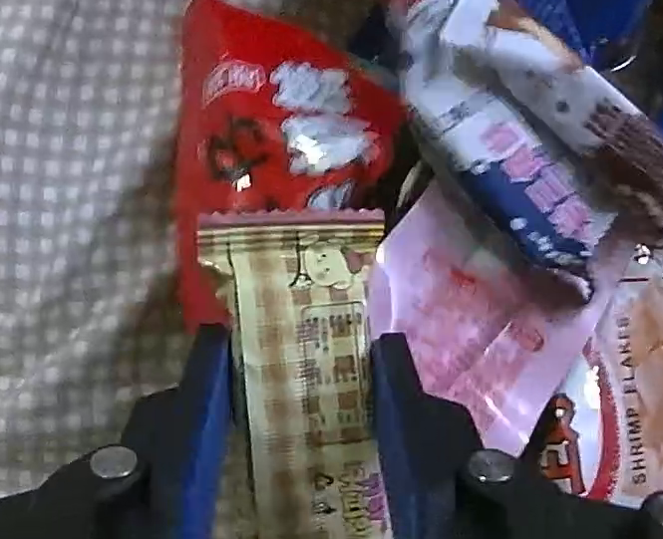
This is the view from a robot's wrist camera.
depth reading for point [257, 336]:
118 millimeters
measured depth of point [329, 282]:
122 millimeters
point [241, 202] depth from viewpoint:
132 millimeters
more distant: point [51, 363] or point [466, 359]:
point [51, 363]
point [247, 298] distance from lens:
119 millimeters
